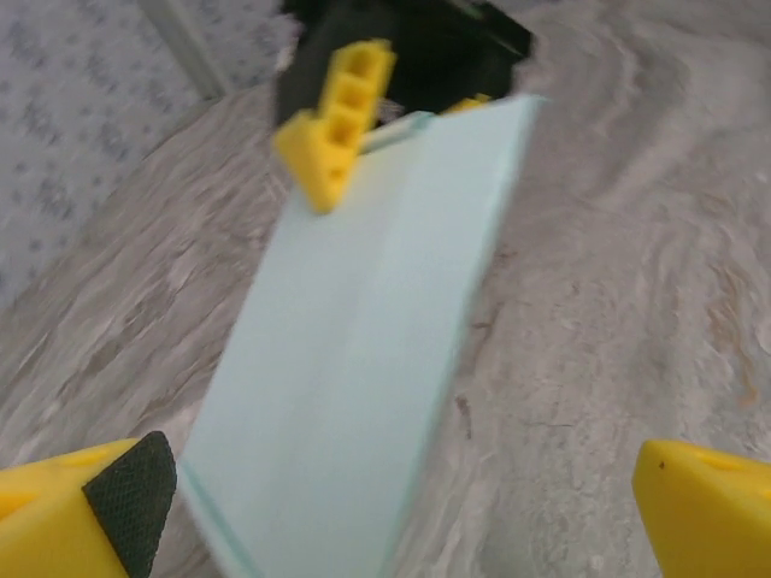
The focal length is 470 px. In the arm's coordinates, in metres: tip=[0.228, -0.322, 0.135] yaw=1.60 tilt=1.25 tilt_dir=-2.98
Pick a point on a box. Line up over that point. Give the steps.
Box: pixel (362, 361)
Going straight down, the gripper lands: below the picture
Gap right in the picture ≈ -0.017 m
Gap up in the picture ≈ 0.041 m
Picture right, in the arm's axes = (cos(yaw), sin(yaw)) = (cos(1.60), sin(1.60)) = (-0.029, 1.000)
Picture up, in the arm's axes = (-sin(yaw), cos(yaw)) = (-1.000, -0.029)
Move = gap right * picture right + gap up * picture up = -0.017 * (-0.029, 1.000) + 0.041 * (-1.000, -0.029) = (-0.041, -0.018) m
New position = tip + move = (0.228, -0.322) + (-0.041, -0.018) = (0.187, -0.340) m
Distance to move = sqrt((-0.041)^2 + (-0.018)^2) = 0.045 m
Already lined up (within 0.02 m)? 0.045 >= 0.02, so no
